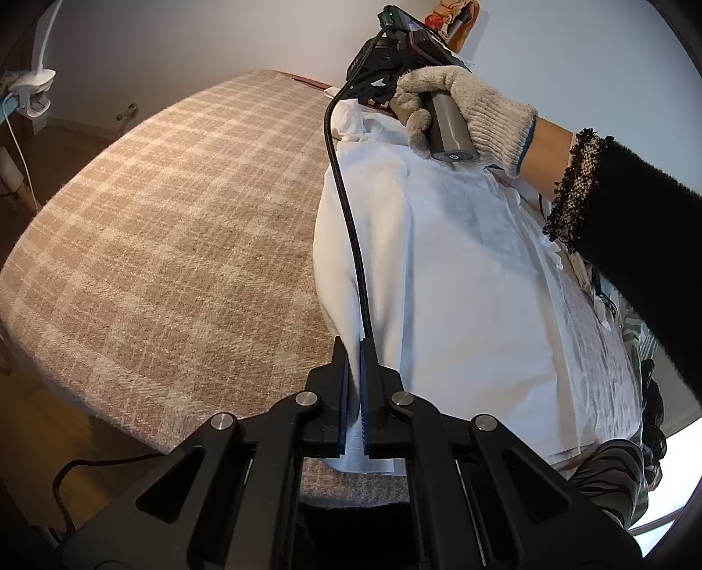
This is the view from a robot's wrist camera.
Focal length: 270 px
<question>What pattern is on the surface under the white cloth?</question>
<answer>It has a beige and brown plaid pattern.</answer>
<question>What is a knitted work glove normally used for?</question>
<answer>Protecting the hand</answer>
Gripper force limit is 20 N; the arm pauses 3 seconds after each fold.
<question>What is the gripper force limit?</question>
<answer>The gripper force limit is 20 N.</answer>
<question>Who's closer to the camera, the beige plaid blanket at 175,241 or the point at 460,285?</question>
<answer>the beige plaid blanket</answer>
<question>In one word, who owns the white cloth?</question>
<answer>Unknown</answer>
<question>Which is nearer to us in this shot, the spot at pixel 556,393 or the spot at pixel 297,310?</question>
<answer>the spot at pixel 297,310</answer>
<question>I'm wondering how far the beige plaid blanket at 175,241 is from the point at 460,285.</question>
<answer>23.6cm</answer>
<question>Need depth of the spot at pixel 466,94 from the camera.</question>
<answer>17.5cm</answer>
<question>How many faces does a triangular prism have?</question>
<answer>Five faces</answer>
